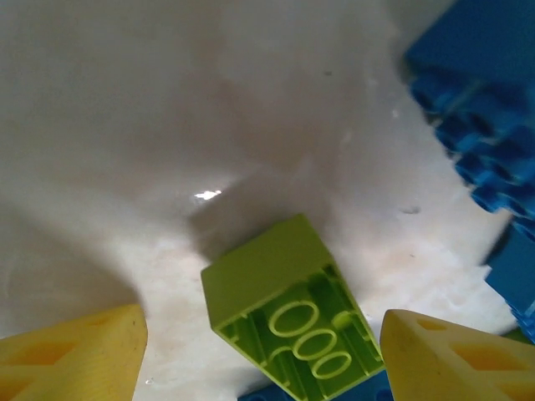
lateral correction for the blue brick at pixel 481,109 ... Right
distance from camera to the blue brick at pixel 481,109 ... 2.4 in
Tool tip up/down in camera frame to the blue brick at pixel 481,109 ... Up
